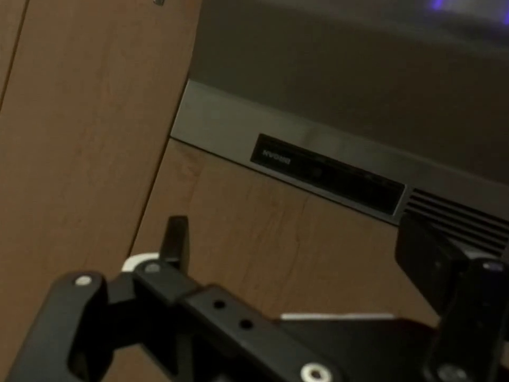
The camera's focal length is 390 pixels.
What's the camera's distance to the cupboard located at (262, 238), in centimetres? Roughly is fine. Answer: About 40 centimetres.
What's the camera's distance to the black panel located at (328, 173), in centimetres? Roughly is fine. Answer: About 37 centimetres.
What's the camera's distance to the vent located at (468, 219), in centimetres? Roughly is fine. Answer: About 33 centimetres.
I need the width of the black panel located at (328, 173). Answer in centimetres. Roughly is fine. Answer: About 3 centimetres.
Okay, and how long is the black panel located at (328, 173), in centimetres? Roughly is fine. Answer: About 14 centimetres.
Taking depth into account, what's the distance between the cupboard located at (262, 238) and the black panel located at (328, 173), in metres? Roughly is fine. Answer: About 0.09 metres.
